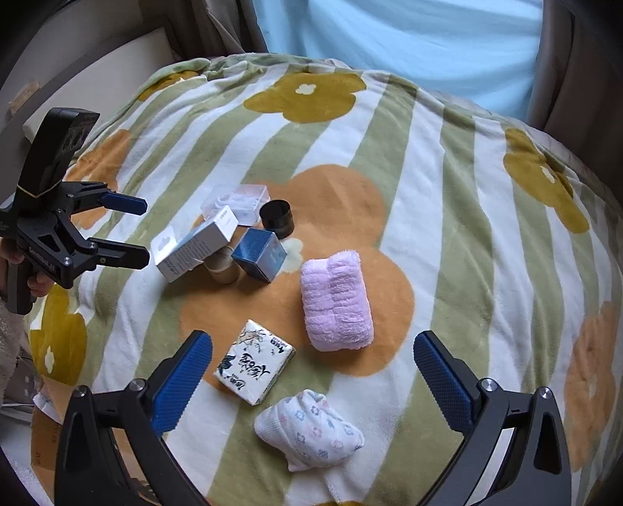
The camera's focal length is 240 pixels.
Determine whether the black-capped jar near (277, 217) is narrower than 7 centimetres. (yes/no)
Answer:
yes
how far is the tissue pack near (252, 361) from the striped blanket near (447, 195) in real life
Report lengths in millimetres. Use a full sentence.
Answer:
The 3D distance between the striped blanket near (447, 195) and the tissue pack near (252, 361) comes to 308 millimetres.
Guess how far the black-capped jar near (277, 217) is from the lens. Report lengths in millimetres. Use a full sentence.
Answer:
In camera coordinates, the black-capped jar near (277, 217) has a depth of 246 millimetres.
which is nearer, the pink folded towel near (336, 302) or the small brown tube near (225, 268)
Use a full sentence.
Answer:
Out of the pink folded towel near (336, 302) and the small brown tube near (225, 268), closest to the camera is the pink folded towel.
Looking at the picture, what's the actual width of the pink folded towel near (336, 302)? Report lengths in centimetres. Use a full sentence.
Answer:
The pink folded towel near (336, 302) is approximately 5.2 centimetres in width.
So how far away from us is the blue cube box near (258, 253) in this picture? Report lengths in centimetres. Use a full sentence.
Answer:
From the lens, the blue cube box near (258, 253) is about 21.3 centimetres away.
